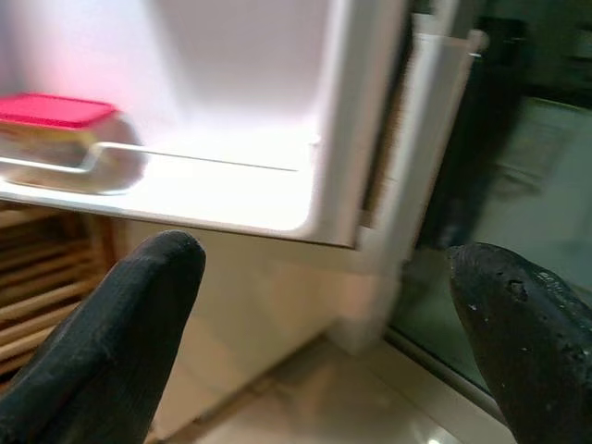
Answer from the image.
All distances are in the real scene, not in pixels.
the spot at pixel (x=543, y=91) ↔ the spot at pixel (x=187, y=51) distance = 86.4 cm
more distant: the spot at pixel (x=35, y=122) or the spot at pixel (x=451, y=384) = The spot at pixel (x=451, y=384)
the spot at pixel (x=187, y=51) z-depth = 28.6 cm
depth reading for the spot at pixel (x=543, y=112) = 83.8 cm
camera range to the spot at pixel (x=505, y=211) = 93.7 cm
est. distance the spot at pixel (x=451, y=384) to the spot at pixel (x=543, y=112) = 68.6 cm
